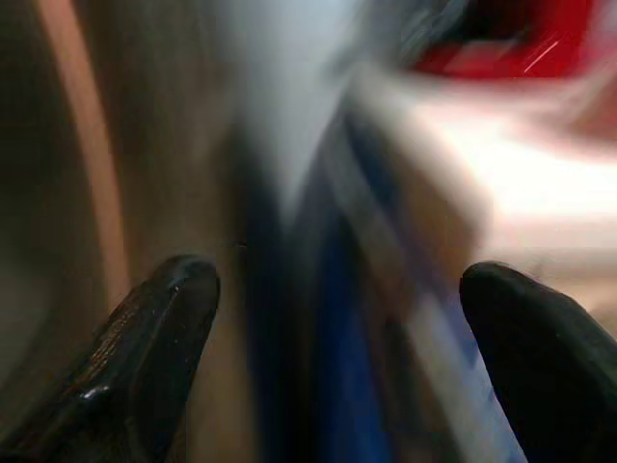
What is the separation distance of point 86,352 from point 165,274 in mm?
23

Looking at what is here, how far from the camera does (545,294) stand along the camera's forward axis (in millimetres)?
76

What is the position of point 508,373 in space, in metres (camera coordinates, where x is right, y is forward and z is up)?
(0.042, 0.082, -0.029)

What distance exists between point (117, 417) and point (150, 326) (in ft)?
0.05

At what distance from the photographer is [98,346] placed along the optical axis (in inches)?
2.49

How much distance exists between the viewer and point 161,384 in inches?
2.73

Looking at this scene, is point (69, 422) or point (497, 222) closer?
point (69, 422)

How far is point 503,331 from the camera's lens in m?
0.08

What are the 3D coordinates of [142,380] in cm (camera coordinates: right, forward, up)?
(-2.7, 6.2, -2.3)

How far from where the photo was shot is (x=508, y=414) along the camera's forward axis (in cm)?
8.3

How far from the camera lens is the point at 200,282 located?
0.09 meters

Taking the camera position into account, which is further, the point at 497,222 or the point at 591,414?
the point at 497,222

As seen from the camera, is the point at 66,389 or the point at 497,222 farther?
the point at 497,222

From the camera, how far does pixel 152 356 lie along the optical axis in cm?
6.5

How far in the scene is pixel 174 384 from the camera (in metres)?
0.07

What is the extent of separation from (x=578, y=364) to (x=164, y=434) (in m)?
0.07

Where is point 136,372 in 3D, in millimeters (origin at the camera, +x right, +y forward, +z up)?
(-27, 61, -22)

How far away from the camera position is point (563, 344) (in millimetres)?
65

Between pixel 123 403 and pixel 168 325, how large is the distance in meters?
0.01
